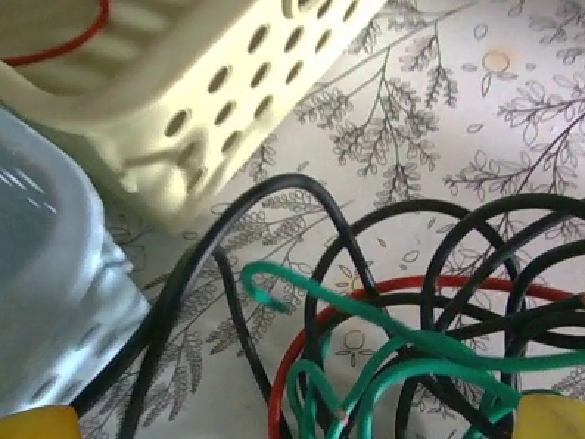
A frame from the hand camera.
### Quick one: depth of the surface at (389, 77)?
About 19.8 cm

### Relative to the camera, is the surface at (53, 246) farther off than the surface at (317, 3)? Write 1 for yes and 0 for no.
0

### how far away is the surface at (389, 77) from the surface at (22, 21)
About 13.4 cm

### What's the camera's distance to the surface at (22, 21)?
About 20.7 cm

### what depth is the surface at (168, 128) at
About 13.3 cm

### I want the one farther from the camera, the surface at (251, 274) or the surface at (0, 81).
The surface at (251, 274)

